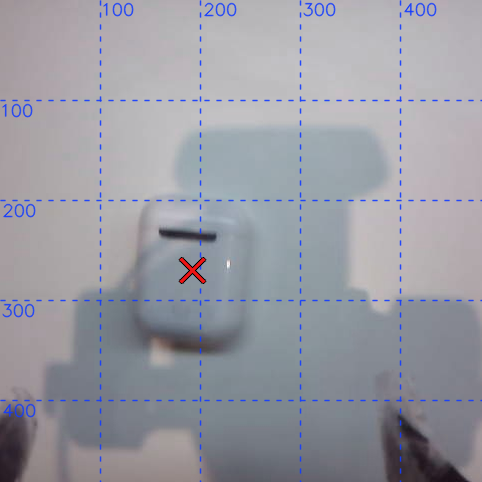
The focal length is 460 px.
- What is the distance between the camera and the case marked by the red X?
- about 6.8 inches
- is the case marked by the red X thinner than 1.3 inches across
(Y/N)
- N
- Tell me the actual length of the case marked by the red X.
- about 2.6 inches
